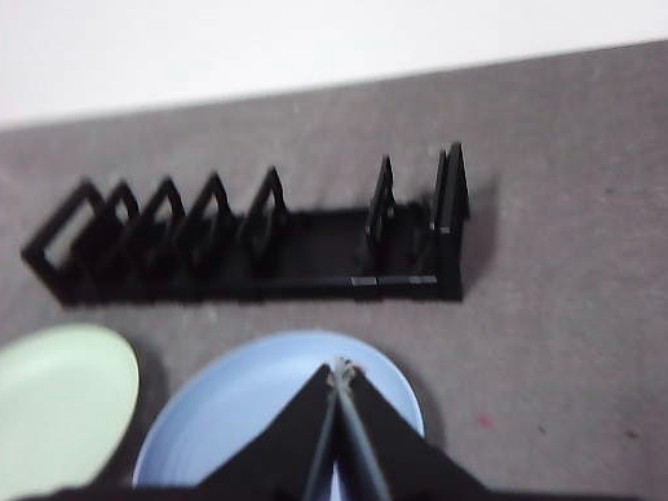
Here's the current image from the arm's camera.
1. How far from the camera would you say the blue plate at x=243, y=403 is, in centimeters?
45.7 cm
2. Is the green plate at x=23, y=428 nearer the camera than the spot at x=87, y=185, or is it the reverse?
the green plate at x=23, y=428
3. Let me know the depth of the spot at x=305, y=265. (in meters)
0.547 m
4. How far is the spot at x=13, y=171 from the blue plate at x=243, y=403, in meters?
0.631 m
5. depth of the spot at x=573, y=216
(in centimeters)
51.3 cm
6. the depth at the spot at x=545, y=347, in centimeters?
42.1 cm
